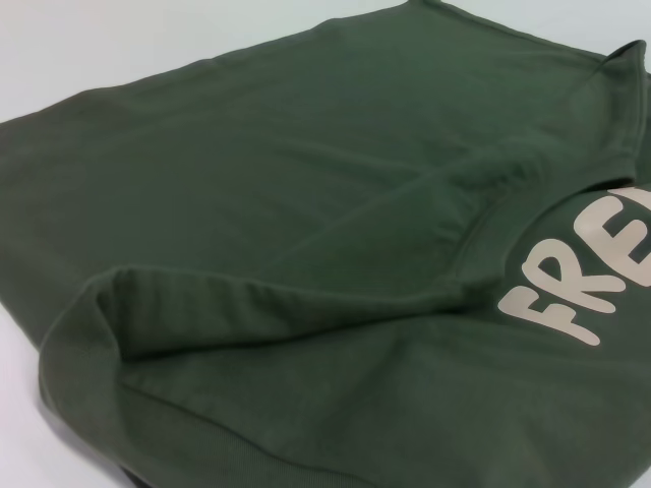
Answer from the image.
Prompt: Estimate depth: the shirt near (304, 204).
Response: 14.3 in.

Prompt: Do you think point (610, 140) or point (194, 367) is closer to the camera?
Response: Point (194, 367).

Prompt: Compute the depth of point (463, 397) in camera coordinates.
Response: 9.8 in.

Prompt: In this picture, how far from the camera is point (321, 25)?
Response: 22.6 in.

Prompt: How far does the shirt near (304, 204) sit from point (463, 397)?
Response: 6.2 in.

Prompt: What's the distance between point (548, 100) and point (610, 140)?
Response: 2.7 in.

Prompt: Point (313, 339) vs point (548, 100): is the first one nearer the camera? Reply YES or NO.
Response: YES.

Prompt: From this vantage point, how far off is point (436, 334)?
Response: 10.9 in.

